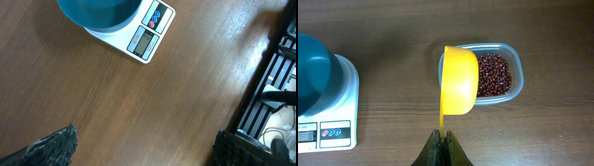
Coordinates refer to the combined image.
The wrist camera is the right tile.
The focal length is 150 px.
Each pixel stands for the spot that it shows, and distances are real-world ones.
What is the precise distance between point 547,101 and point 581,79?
10.2cm

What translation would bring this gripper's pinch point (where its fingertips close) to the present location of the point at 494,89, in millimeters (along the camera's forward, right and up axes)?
(213, 102, 21)

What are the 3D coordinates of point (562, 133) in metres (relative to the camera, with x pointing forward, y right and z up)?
(0.327, 0.260, -0.112)

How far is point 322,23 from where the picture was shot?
415mm

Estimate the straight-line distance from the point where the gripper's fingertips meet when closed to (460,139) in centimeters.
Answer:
25.4

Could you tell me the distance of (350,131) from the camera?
0.322 meters

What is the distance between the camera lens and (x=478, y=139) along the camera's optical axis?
0.329 metres

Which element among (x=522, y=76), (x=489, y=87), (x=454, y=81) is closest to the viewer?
(x=454, y=81)

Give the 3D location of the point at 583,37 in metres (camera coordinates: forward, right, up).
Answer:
(0.382, 0.357, 0.115)

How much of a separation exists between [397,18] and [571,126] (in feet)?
1.653

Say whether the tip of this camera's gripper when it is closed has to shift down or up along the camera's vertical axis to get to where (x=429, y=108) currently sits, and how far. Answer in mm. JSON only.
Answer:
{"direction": "down", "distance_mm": 25}

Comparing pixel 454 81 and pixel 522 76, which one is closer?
pixel 454 81

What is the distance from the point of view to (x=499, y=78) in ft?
1.028

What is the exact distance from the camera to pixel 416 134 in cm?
33.5

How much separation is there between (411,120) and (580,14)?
1.710ft

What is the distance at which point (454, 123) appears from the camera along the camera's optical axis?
0.339m

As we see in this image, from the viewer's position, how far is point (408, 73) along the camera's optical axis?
0.371 m

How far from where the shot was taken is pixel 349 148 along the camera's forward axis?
31.9cm

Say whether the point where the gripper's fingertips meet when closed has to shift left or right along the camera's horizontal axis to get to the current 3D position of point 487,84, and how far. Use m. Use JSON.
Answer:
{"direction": "right", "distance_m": 0.089}

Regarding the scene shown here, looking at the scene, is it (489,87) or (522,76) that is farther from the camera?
(489,87)

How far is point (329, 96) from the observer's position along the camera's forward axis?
276mm

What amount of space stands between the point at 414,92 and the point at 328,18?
0.335m

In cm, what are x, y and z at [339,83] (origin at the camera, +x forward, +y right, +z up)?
(29.8, -21.1, -0.2)

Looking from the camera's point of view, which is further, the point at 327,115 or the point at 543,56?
the point at 543,56

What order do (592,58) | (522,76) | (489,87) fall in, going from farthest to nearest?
(592,58), (489,87), (522,76)

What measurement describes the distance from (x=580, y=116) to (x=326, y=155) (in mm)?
574

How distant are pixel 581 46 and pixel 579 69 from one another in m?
0.066
